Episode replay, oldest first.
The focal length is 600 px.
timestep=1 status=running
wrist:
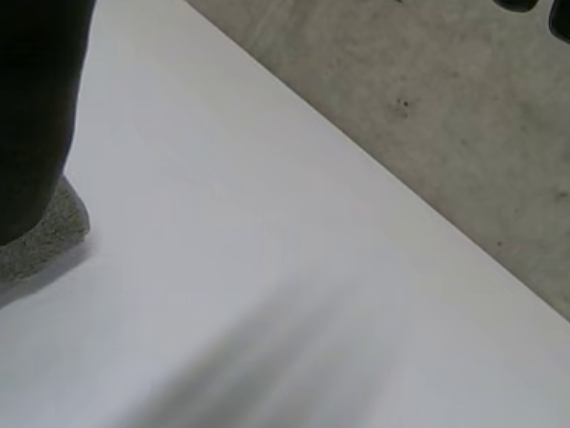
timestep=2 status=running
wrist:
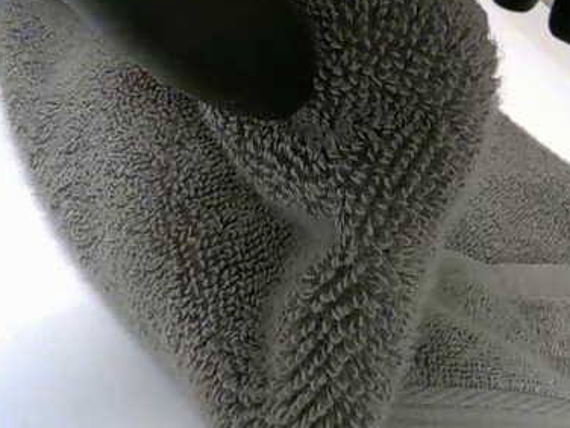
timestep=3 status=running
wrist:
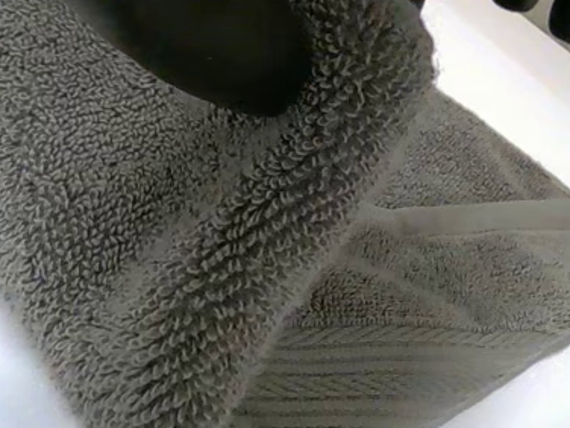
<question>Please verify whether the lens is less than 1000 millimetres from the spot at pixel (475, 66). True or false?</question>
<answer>True.</answer>
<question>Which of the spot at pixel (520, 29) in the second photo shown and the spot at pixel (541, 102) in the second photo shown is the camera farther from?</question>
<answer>The spot at pixel (520, 29) in the second photo shown.</answer>
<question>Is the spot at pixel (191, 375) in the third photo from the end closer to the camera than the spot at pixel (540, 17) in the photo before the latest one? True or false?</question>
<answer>True.</answer>
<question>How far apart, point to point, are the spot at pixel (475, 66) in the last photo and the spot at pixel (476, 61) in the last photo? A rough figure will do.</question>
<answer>Roughly 12 millimetres.</answer>
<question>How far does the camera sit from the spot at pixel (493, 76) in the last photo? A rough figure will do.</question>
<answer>Roughly 494 millimetres.</answer>
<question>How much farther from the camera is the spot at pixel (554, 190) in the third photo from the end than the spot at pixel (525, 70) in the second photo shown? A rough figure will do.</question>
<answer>123 millimetres.</answer>
